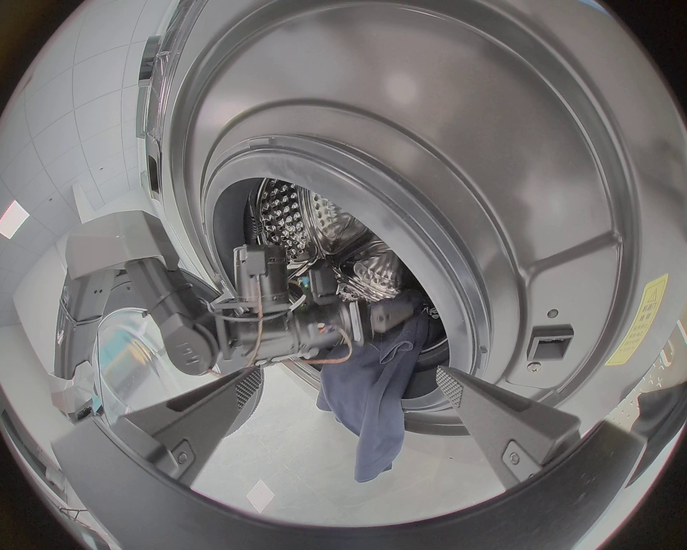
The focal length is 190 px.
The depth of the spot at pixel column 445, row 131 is 4.2 centimeters.
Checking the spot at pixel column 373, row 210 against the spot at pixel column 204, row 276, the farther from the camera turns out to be the spot at pixel column 204, row 276.
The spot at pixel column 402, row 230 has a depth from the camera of 6.8 centimeters.
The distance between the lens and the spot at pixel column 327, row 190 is 7.3 centimeters.
